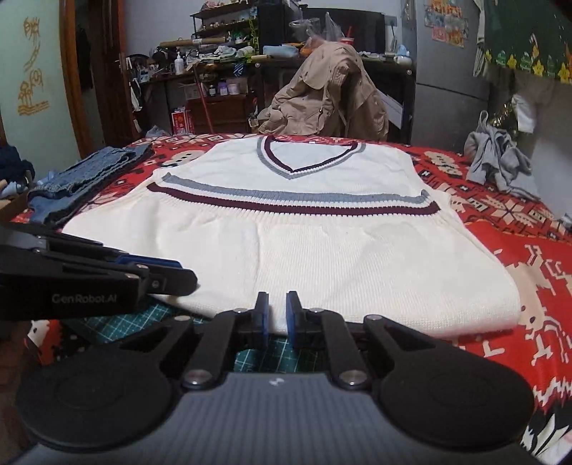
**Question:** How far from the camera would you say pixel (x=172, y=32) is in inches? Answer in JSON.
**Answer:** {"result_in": 69.9}

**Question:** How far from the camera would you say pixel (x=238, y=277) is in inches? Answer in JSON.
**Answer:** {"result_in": 7.7}

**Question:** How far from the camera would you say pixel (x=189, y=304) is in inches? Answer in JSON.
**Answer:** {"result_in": 6.8}

